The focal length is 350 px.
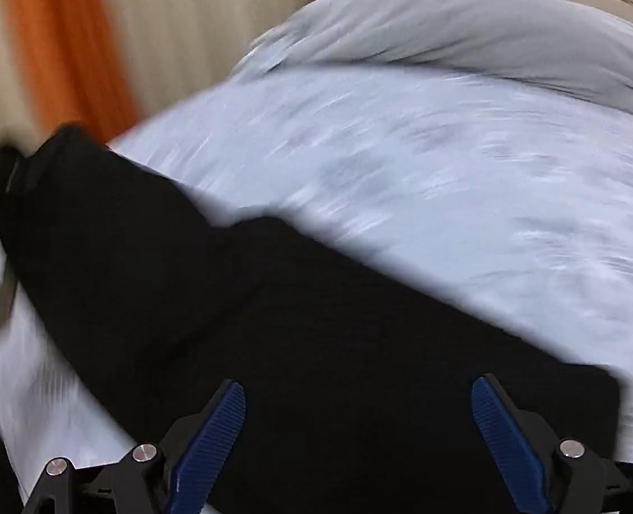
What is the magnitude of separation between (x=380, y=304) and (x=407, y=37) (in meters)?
0.77

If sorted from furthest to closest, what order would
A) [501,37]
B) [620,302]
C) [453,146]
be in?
[501,37] → [453,146] → [620,302]

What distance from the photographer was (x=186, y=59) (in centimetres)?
137.0

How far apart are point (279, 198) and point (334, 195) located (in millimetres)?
61

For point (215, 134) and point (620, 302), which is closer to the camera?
point (620, 302)

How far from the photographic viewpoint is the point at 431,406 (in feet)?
0.58

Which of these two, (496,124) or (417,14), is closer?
(496,124)

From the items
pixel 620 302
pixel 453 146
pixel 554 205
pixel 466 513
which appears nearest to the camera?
pixel 466 513

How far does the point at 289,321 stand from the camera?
23.9 cm

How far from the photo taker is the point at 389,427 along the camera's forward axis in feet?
0.56

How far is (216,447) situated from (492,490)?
0.14 meters

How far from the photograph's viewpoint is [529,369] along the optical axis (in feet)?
0.58

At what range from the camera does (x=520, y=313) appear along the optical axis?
0.703 ft

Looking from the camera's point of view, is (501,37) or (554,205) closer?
(554,205)

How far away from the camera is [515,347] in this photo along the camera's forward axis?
193 mm

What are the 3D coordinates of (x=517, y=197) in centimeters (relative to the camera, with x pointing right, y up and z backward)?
(20.8, 6.7, -31.5)

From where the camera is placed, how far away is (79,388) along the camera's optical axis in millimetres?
230

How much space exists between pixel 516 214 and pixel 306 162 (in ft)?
0.85

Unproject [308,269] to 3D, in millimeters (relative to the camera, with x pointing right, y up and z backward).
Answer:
(-7, -10, -276)

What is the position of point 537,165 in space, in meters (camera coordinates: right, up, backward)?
(0.273, 0.123, -0.361)

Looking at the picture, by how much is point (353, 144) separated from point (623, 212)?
35.6 cm

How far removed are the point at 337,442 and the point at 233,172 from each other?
371 millimetres

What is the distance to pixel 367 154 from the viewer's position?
421mm
